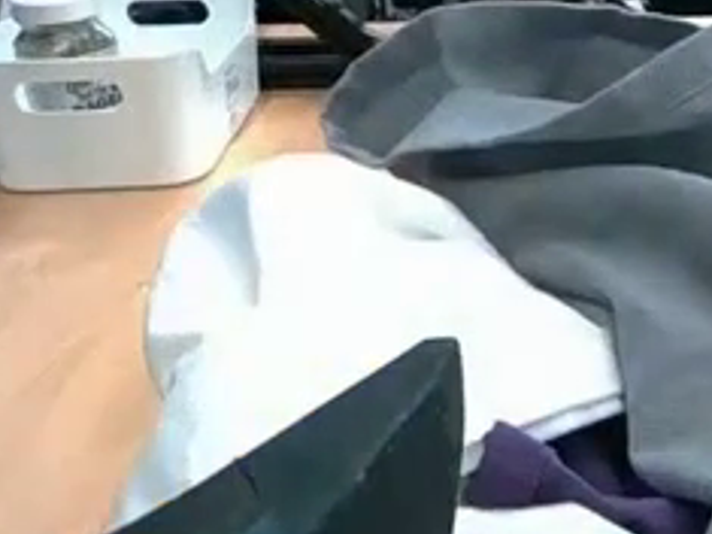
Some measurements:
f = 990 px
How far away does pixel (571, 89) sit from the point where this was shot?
Looks like 282 millimeters.
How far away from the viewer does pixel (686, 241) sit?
It's 226 millimeters away.
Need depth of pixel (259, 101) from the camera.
The depth is 762 millimeters.
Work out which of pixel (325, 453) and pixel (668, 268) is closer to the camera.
Pixel (325, 453) is in front.
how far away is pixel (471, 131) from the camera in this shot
Maybe 257 millimeters.
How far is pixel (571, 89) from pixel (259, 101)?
502 millimeters
